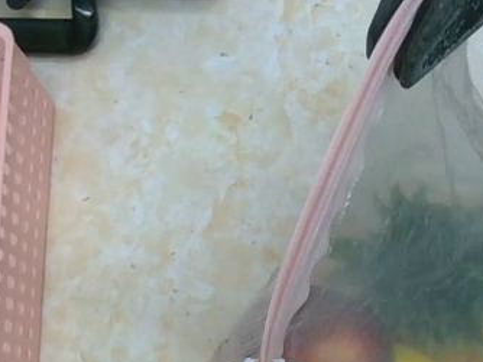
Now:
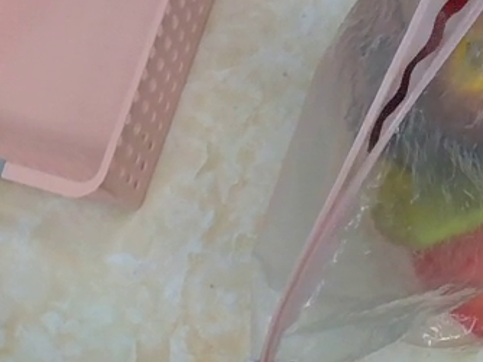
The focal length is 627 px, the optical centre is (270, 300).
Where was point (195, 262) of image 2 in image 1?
out of view
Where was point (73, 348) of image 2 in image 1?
out of view
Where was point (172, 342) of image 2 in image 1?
out of view
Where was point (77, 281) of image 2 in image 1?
out of view
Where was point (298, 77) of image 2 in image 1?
[145, 265]
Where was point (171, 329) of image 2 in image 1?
out of view
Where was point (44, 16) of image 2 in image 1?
out of view
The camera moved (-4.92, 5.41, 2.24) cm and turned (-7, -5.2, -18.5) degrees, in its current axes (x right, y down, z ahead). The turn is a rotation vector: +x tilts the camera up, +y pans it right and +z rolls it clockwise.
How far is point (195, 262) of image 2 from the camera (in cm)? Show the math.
Same point in image 1: out of view, so can't triangulate
Depth ≈ 43.5 cm
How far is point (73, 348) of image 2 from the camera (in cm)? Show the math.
Same point in image 1: out of view, so can't triangulate
Depth ≈ 44.1 cm
